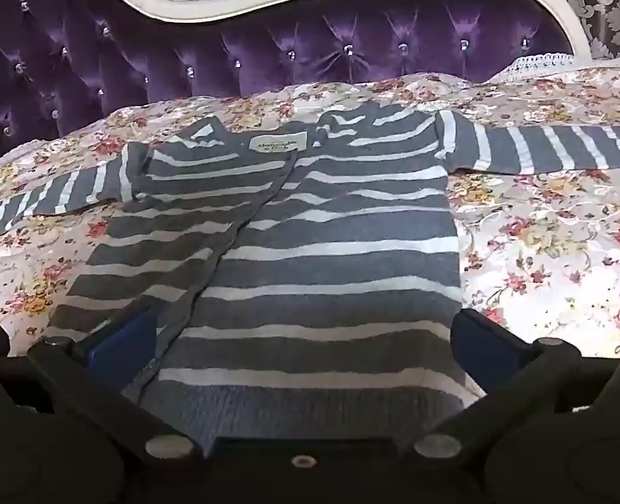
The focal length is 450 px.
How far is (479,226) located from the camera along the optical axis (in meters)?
0.33

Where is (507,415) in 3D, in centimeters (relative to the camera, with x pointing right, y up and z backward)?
(3.2, -2.7, -6.6)

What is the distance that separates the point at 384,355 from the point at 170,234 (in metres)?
0.22

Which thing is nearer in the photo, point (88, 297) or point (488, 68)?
point (88, 297)

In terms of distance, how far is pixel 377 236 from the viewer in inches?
12.78

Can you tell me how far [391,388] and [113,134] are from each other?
1.781 ft

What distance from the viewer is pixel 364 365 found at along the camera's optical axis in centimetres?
24.3

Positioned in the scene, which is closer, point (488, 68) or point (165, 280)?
point (165, 280)

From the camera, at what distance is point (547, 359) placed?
83 millimetres

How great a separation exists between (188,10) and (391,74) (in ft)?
1.20

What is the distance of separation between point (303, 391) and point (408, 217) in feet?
0.53

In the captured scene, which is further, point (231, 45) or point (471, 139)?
point (231, 45)

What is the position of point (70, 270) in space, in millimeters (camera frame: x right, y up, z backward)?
(-217, -21, -374)

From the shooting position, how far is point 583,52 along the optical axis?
576mm

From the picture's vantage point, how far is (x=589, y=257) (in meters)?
0.29

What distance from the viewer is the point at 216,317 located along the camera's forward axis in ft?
0.95

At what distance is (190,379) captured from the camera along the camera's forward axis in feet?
0.82

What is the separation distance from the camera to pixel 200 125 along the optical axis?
0.56 metres

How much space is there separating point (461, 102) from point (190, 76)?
0.46 m

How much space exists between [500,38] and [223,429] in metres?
0.63

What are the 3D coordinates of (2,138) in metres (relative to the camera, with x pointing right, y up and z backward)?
(-0.584, 0.201, -0.697)

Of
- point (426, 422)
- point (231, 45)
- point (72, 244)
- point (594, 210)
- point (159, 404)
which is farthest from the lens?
point (231, 45)

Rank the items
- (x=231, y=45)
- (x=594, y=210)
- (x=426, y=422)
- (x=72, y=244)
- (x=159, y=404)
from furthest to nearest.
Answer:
1. (x=231, y=45)
2. (x=72, y=244)
3. (x=594, y=210)
4. (x=159, y=404)
5. (x=426, y=422)
